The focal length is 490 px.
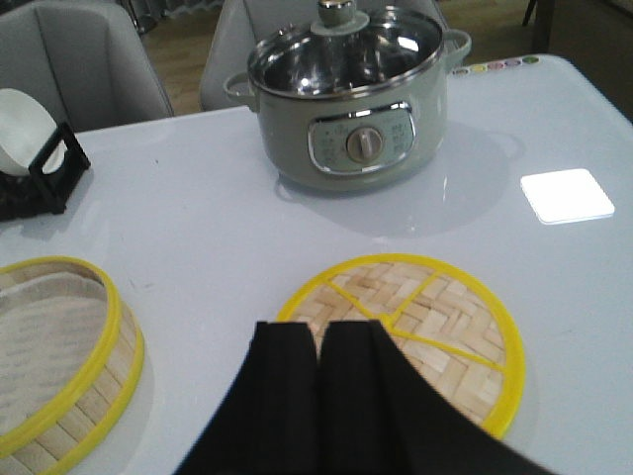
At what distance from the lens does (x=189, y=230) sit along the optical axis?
0.616 m

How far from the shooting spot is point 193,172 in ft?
2.345

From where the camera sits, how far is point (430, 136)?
581 mm

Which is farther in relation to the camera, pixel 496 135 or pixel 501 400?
pixel 496 135

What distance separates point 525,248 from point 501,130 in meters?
0.228

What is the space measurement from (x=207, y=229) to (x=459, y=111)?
40.3cm

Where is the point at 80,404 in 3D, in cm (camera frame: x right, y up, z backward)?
(-18.7, -14.3, -39.5)

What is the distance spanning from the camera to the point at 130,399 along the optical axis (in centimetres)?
44.4

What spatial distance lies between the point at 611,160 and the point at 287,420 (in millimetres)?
627

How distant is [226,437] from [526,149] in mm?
635

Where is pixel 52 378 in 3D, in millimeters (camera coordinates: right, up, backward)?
(-233, -136, -441)

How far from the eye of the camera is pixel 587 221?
0.517 metres

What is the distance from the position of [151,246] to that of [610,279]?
0.498 meters

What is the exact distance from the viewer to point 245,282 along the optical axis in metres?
0.532

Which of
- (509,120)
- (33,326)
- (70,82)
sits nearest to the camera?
(33,326)

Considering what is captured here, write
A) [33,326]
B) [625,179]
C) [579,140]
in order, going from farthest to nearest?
1. [579,140]
2. [625,179]
3. [33,326]

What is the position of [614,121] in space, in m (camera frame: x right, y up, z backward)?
(0.393, 0.137, -0.640)

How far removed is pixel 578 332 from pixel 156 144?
0.644 metres

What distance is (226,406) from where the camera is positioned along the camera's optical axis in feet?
0.271

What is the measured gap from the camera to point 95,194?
2.343 feet

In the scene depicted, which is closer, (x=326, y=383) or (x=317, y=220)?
(x=326, y=383)

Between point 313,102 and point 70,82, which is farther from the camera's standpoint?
point 70,82

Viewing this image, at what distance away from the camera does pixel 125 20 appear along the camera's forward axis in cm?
90.4
